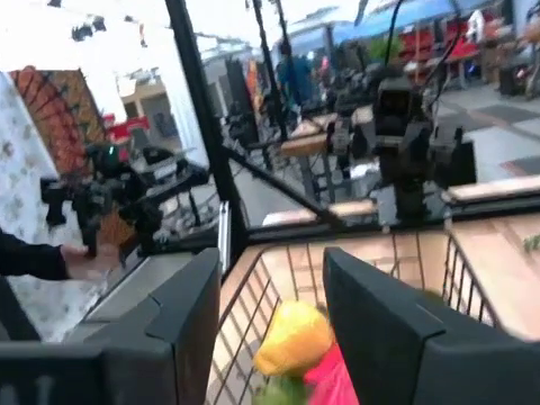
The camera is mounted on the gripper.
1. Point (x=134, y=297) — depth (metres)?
Roughly 2.717 m
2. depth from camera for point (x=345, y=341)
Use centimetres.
Roughly 9.6 cm
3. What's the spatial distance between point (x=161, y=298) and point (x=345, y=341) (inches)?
Roughly 2.0 in
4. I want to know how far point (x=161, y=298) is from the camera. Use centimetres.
Roughly 7.1 cm
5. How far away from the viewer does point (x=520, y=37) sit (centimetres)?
Roughly 509.4 cm
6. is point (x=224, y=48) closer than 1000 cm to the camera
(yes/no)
Yes
